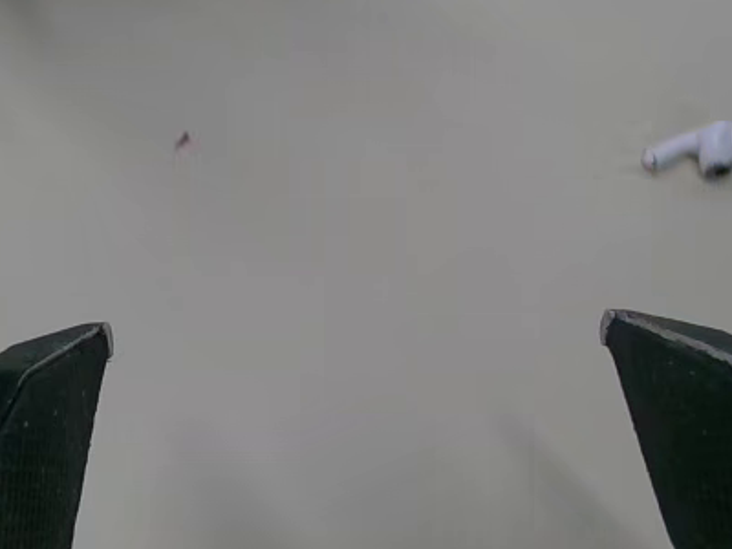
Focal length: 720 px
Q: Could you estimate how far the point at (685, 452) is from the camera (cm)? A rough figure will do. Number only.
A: 9
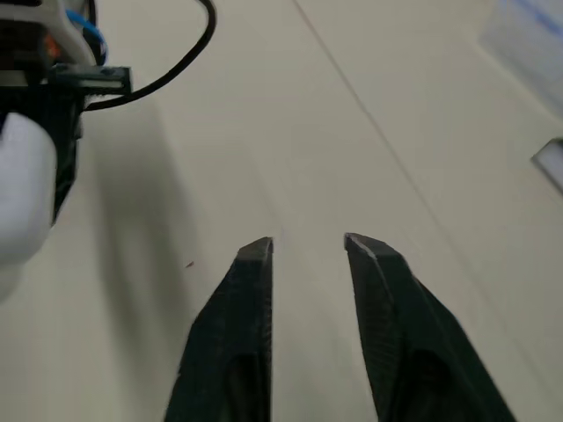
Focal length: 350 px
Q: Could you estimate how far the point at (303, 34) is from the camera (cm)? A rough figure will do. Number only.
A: 41
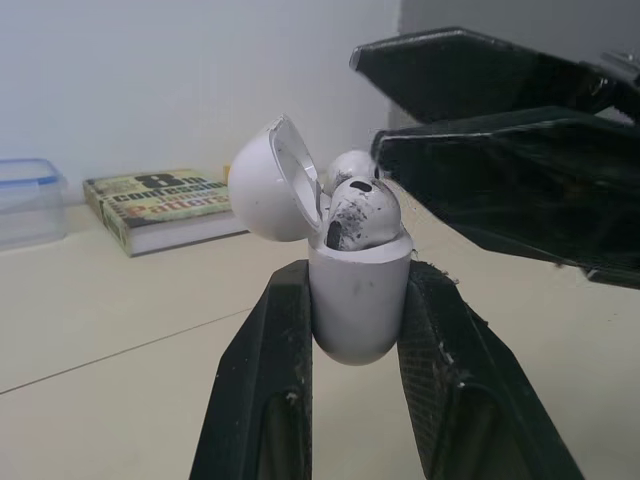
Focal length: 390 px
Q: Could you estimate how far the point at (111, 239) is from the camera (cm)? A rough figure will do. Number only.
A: 44
